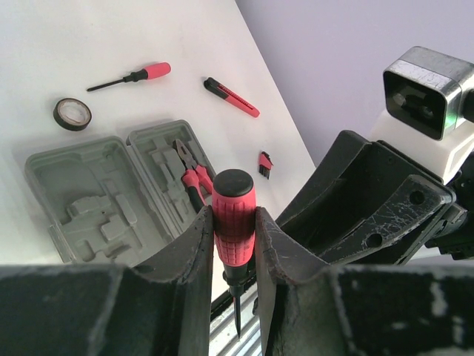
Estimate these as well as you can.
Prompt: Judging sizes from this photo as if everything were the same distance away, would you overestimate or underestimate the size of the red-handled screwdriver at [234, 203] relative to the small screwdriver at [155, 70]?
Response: overestimate

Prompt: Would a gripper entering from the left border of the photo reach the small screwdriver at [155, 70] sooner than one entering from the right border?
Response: yes

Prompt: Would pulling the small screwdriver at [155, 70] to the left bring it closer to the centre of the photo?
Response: no

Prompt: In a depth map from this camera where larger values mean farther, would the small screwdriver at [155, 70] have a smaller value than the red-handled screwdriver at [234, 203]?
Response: no

